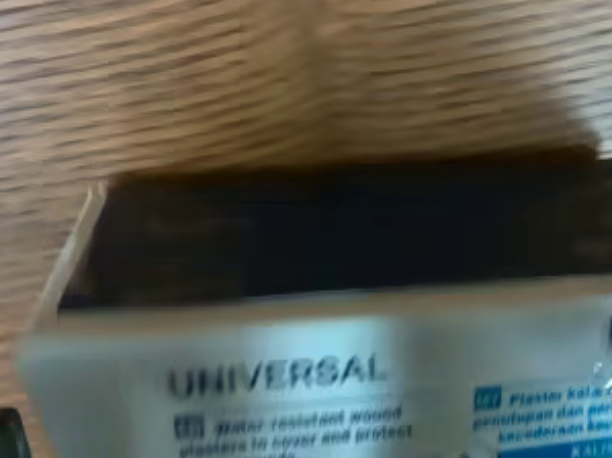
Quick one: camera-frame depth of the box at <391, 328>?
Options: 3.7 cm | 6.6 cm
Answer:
6.6 cm
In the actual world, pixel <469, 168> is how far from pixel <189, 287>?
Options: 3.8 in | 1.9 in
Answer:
1.9 in
